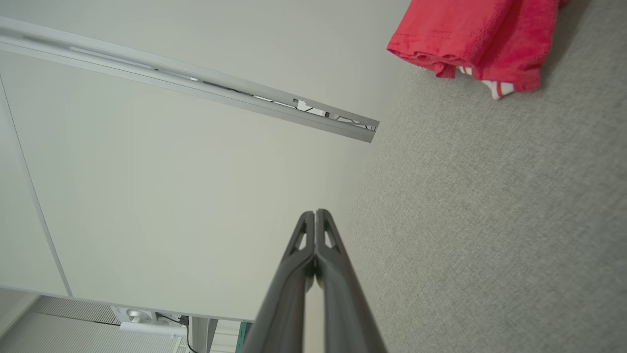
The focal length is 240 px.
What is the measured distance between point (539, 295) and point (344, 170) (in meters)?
0.656

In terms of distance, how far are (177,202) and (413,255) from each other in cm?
77.5

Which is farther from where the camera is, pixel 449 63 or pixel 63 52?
pixel 63 52

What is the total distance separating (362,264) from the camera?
1.020 ft

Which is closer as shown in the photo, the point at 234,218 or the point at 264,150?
the point at 264,150

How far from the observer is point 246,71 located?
2.104 feet

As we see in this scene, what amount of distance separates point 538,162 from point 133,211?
97.3 cm

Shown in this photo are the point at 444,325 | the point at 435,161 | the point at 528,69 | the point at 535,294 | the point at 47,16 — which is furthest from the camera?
the point at 47,16

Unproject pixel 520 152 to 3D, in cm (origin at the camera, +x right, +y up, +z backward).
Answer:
(12.8, 1.5, -14.9)

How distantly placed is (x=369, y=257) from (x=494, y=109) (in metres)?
0.202

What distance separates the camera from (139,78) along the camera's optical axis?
2.026ft

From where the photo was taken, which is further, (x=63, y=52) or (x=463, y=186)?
(x=63, y=52)

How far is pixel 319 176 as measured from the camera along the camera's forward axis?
2.538ft

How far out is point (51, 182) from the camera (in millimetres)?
715

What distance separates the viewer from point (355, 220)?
38.4 centimetres

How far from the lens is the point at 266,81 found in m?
0.656

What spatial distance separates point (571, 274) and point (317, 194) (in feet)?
2.299

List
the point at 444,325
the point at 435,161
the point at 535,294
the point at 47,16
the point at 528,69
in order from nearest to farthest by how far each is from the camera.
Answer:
1. the point at 535,294
2. the point at 528,69
3. the point at 444,325
4. the point at 435,161
5. the point at 47,16

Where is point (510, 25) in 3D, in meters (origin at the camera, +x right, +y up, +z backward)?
(0.119, 0.092, -0.148)

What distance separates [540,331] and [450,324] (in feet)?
0.189

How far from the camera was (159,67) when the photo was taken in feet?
2.021

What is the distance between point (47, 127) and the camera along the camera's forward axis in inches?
25.51

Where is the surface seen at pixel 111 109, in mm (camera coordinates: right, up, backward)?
(-537, 179, -645)
